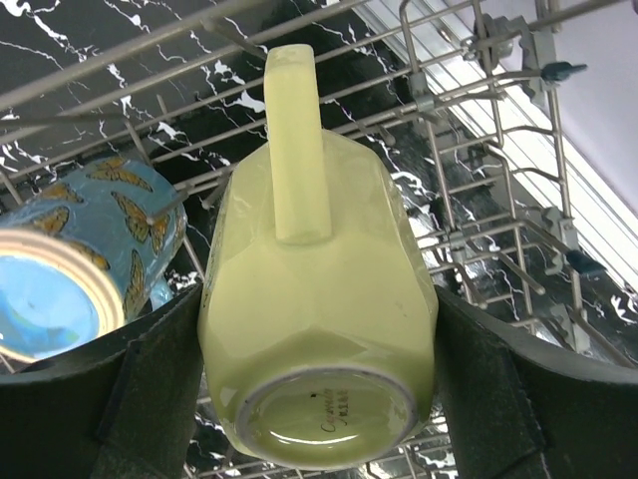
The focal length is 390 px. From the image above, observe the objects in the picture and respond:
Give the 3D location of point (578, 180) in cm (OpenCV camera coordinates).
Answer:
(20.5, -5.1, 31.0)

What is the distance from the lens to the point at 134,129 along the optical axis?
0.879 feet

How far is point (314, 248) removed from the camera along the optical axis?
0.324 feet

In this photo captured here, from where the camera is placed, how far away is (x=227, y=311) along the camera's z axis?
0.10m

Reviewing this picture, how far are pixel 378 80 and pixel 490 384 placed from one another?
241 mm

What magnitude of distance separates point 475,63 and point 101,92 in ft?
0.94

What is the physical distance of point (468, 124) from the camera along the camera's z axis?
291mm

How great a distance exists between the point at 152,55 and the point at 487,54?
0.784ft

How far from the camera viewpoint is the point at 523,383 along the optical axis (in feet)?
0.25

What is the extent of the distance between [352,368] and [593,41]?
31.8 centimetres

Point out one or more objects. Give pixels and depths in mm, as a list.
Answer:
- mug (319, 298): 92 mm

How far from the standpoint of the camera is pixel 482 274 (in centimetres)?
33.6

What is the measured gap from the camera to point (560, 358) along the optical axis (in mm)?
78

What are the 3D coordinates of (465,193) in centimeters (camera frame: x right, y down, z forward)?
(11.3, -4.0, 31.1)

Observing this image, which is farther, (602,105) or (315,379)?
(602,105)

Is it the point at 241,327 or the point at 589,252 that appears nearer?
the point at 241,327

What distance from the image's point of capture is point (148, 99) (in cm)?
30.3
